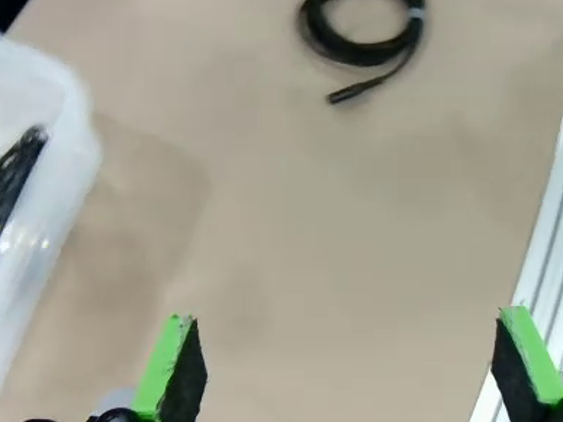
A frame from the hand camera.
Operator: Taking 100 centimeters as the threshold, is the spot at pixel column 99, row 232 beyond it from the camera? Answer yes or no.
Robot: No.
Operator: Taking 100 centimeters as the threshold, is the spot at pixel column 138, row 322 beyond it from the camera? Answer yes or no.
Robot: No.
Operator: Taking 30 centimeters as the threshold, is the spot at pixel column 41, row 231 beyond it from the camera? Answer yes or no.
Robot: Yes.
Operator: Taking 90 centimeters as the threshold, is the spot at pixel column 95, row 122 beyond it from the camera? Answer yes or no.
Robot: No.
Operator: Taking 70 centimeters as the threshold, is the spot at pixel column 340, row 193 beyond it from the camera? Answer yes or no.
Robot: No.
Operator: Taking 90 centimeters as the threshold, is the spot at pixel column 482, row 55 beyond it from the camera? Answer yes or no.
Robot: No.
